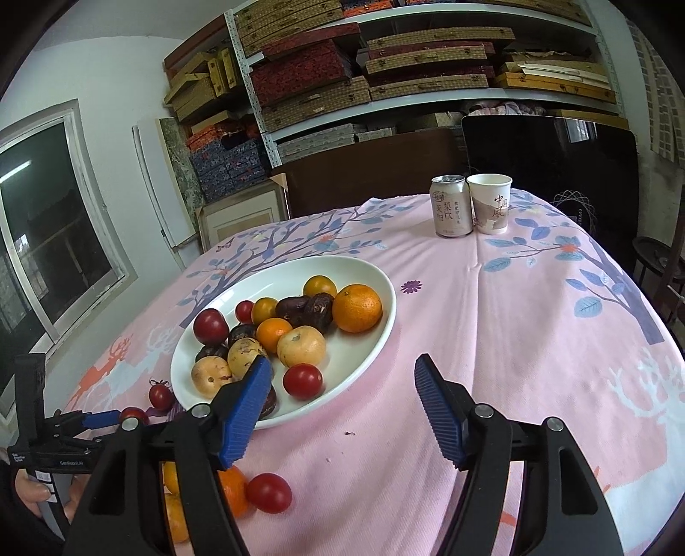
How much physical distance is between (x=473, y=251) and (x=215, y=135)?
1.613 meters

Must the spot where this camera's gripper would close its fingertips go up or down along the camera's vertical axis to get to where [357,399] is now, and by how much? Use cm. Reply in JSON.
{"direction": "down", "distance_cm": 5.1}

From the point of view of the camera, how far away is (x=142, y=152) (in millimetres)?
1020

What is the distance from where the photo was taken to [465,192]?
346 millimetres

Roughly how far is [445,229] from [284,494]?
1.295 feet

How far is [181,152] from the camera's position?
127.2 centimetres

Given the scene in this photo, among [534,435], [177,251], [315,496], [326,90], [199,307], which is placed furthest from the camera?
[177,251]

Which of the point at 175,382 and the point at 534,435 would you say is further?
the point at 175,382

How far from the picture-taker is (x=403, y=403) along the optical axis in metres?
0.184

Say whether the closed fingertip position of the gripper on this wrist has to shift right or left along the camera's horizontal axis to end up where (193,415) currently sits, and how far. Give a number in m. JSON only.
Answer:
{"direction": "left", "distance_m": 0.050}

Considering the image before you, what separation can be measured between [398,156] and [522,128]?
22.46 inches

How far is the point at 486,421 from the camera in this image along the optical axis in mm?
66

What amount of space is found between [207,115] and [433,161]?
1.440 meters

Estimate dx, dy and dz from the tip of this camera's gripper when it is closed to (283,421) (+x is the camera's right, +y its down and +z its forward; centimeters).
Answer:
(-4.3, 5.3, 3.2)

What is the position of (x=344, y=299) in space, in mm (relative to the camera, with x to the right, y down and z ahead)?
(0, 7, 242)

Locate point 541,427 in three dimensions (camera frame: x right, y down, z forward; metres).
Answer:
(0.066, 0.046, 0.061)

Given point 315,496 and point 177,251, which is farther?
point 177,251

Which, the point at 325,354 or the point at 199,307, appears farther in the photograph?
the point at 199,307

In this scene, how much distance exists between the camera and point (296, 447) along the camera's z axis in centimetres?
17.5

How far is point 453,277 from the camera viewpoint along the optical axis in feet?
0.980

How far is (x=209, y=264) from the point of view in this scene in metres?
0.597

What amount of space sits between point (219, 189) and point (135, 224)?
0.581m

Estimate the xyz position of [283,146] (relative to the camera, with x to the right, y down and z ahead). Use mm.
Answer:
(-315, -745, 1188)

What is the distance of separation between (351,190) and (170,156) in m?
1.162

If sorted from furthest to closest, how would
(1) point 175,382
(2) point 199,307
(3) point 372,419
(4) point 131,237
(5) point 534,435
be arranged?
(4) point 131,237
(2) point 199,307
(1) point 175,382
(3) point 372,419
(5) point 534,435

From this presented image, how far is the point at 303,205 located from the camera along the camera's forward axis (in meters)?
1.256

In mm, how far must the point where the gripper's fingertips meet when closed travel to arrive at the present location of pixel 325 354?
101
